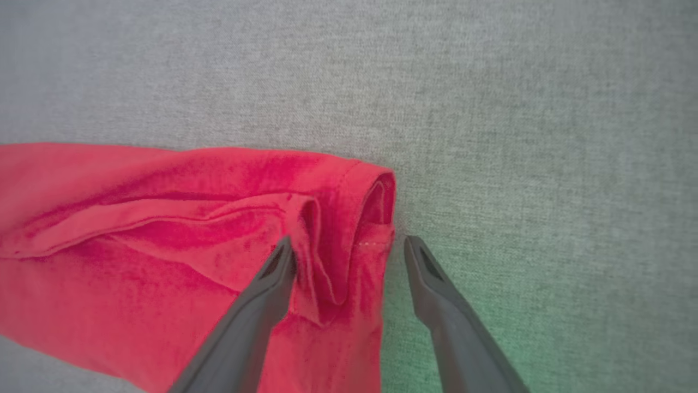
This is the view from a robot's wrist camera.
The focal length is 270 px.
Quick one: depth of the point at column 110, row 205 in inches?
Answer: 5.3
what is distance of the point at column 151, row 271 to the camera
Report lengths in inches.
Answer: 5.2
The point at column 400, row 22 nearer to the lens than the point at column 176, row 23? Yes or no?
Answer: Yes.
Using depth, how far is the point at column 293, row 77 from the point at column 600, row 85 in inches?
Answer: 5.4
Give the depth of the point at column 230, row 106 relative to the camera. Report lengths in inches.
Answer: 5.7
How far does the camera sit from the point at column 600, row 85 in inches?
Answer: 4.2
